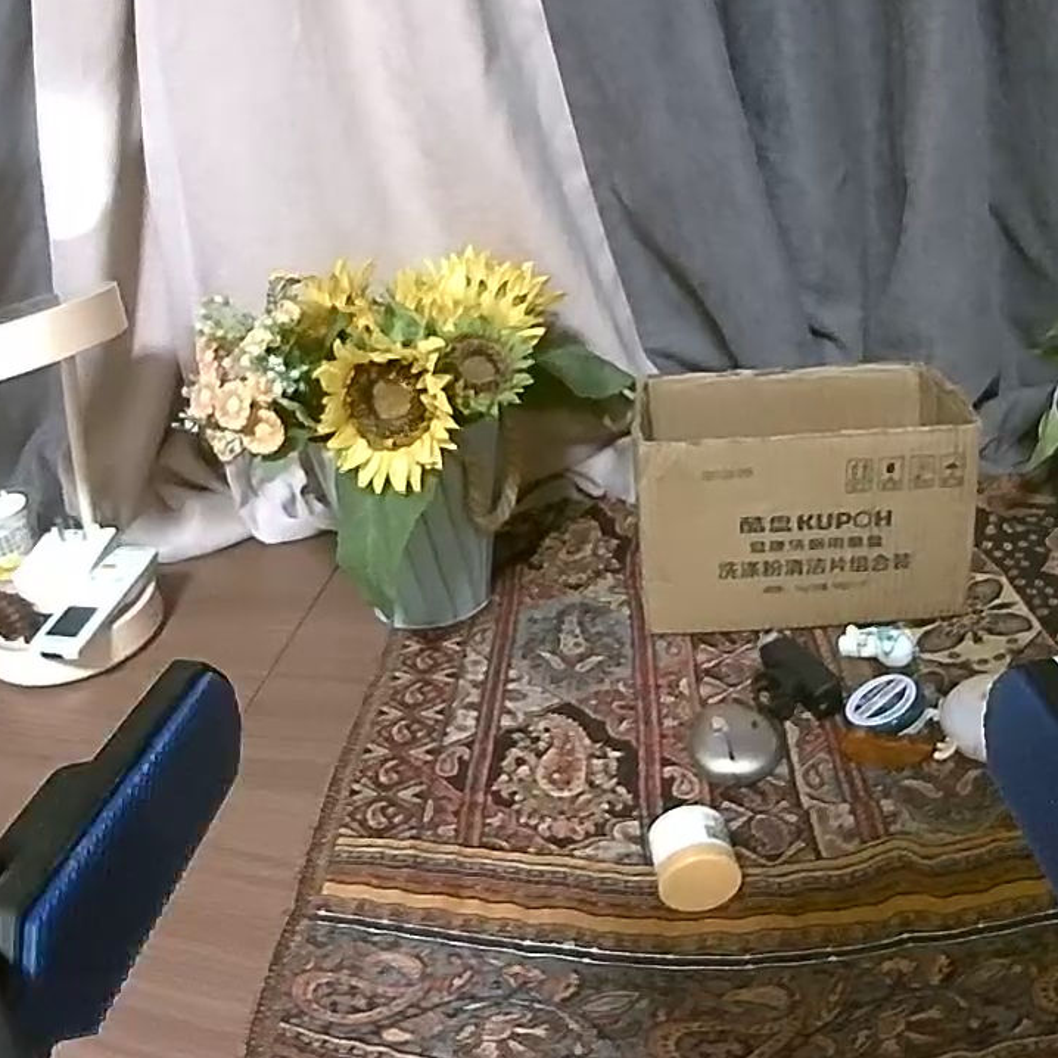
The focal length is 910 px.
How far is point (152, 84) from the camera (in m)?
0.666
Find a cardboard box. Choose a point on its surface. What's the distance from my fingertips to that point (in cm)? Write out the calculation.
Where the fingertips would meet: at (611, 641), depth ~ 13.1 cm
Cardboard box: at (814, 495), depth ~ 57.6 cm
Ahead = object depth - fingertip depth = 57.6 - 13.1 = 44.5 cm
Right of the fingertips ~ 13.1 cm
Down from the fingertips ~ 2.4 cm
Distance = sqrt(ahead**2 + right**2 + down**2) = sqrt(44.5**2 + 13.1**2 + 2.4**2) = 46.5 cm
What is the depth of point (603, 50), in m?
0.686
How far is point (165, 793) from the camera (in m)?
0.084
